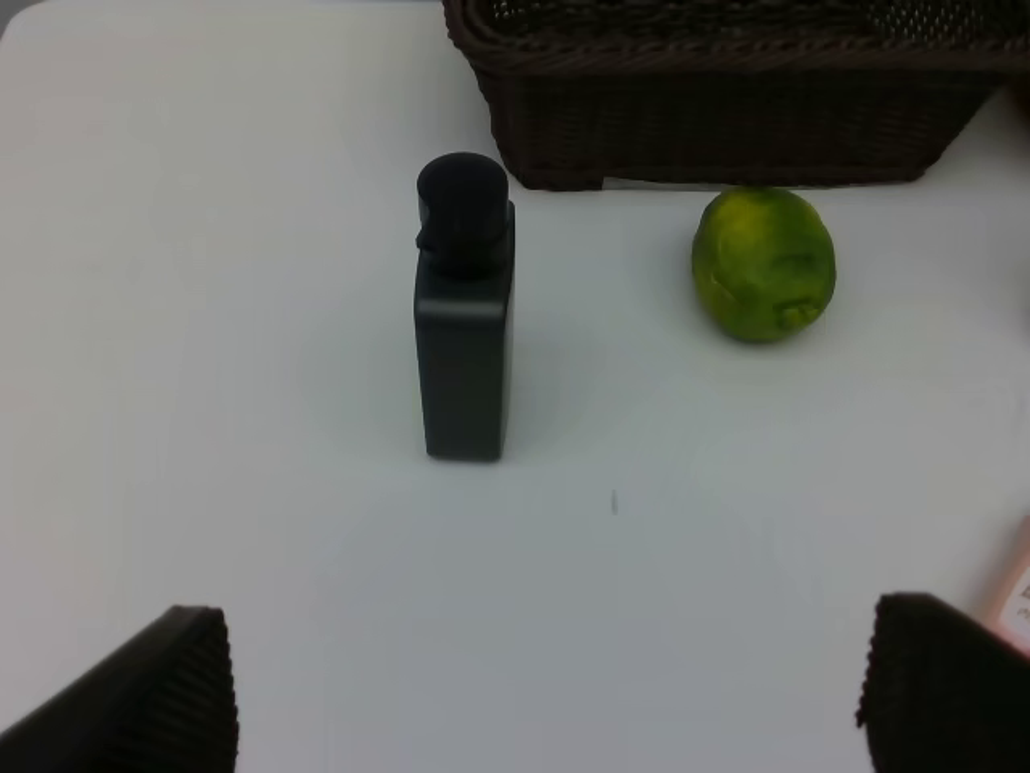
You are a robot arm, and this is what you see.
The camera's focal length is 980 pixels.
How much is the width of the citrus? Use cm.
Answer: About 6.5 centimeters
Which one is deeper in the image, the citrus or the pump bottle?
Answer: The citrus
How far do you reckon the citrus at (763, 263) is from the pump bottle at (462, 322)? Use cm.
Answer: About 16.7 centimeters
